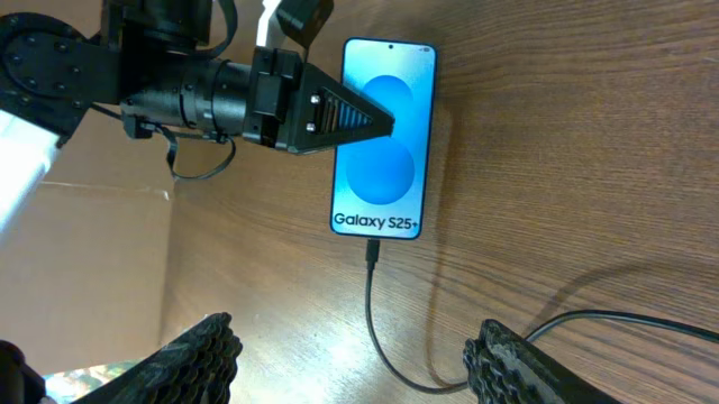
### How much should the hand move up or down, in its own frame, to line up with the phone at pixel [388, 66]?
Up: 4.8 cm

### How far must I translate sideways so my jaws align with the phone?
Right: 2.3 cm

### Along the approach axis only, how far from the fingertips to the phone?
Approximately 23.1 cm

